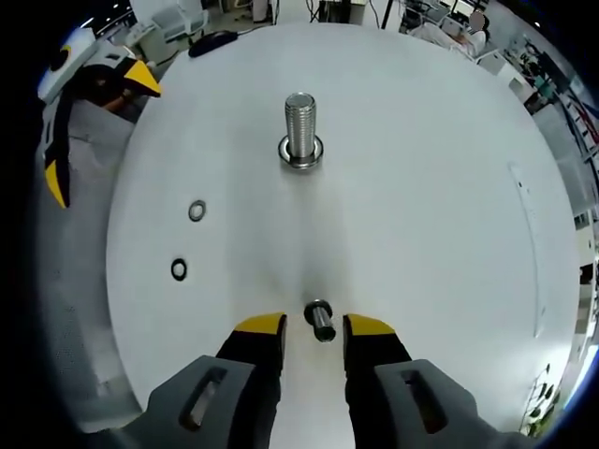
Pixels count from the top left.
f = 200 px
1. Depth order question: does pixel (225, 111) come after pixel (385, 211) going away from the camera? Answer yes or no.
yes
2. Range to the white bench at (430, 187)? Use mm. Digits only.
160
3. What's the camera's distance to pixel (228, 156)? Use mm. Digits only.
166
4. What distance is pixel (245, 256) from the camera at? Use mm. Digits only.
144
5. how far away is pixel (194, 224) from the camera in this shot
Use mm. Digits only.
150
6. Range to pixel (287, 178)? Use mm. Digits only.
160
